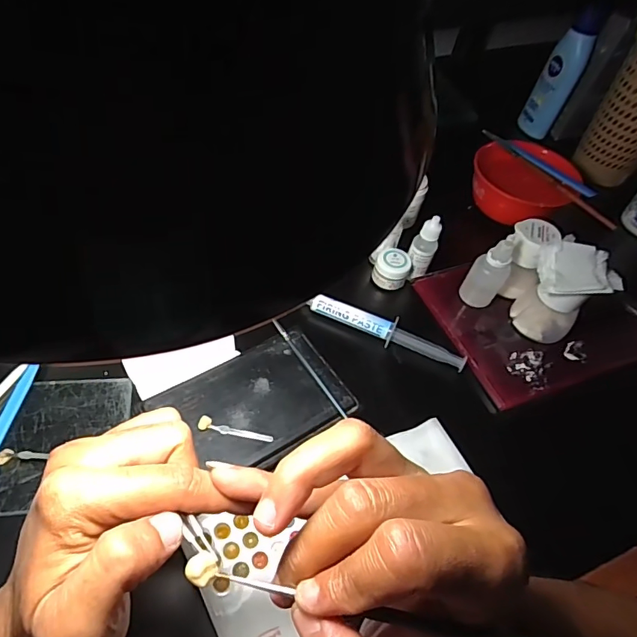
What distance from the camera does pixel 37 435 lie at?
325mm

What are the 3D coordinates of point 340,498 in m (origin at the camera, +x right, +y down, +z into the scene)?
(0.008, 0.065, 0.167)

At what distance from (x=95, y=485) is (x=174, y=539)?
0.124 ft

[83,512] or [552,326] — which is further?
[552,326]

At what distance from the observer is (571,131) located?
652 millimetres

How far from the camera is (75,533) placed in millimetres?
169

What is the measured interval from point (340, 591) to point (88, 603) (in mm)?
88

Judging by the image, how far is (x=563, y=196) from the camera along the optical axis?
0.514 meters

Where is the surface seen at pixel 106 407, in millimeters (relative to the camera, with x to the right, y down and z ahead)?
(-165, 70, 348)

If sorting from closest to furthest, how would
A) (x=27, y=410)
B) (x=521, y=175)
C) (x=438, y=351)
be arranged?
1. (x=27, y=410)
2. (x=438, y=351)
3. (x=521, y=175)

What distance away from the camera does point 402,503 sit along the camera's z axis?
0.551 ft

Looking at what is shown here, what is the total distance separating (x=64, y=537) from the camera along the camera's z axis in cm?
16.7

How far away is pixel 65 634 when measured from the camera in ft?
0.489

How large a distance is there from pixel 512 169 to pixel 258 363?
1.232 feet

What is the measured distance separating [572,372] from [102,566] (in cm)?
41.3

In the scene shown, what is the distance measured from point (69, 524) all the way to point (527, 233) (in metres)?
0.412

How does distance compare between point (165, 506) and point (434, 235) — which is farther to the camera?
point (434, 235)

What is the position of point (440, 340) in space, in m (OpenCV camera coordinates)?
(0.116, 0.023, 0.470)

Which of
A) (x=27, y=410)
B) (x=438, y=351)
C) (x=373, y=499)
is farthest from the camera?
(x=438, y=351)

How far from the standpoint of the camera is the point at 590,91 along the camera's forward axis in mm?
618

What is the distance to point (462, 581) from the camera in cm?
15.1

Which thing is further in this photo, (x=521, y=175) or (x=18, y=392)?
(x=521, y=175)

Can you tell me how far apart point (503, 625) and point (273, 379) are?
24.1 cm
